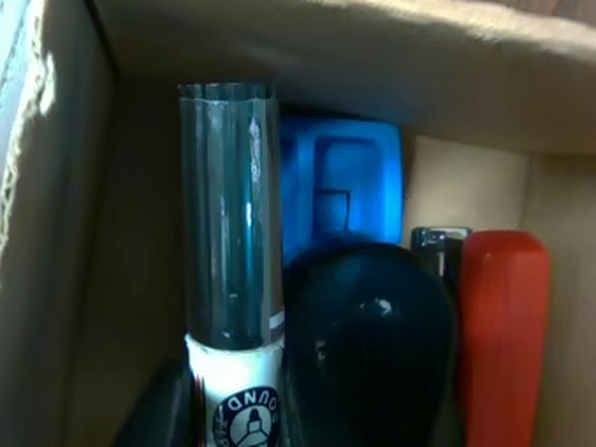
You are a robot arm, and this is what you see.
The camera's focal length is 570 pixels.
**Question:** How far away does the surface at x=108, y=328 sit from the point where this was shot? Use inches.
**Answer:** About 6.3 in from the camera.

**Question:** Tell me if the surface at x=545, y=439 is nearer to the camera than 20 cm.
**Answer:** Yep.

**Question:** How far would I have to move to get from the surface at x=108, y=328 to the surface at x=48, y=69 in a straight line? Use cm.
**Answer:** That's roughly 11.3 cm.

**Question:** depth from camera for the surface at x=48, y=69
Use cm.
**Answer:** I'd say 6.0 cm.

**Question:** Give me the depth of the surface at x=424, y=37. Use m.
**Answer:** The depth is 0.073 m.

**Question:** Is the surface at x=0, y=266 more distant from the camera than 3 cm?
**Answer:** Yep.

